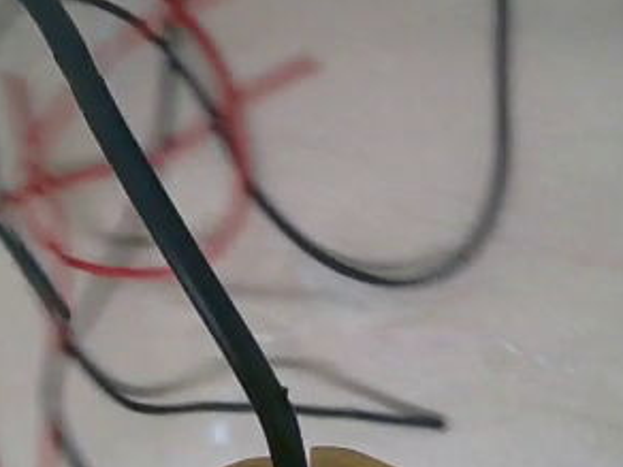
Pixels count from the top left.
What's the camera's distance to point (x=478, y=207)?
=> 25.0 centimetres
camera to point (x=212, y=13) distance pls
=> 27.3 centimetres
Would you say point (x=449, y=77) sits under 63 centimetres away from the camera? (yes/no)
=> Yes
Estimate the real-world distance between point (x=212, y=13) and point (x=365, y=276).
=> 9.9 centimetres
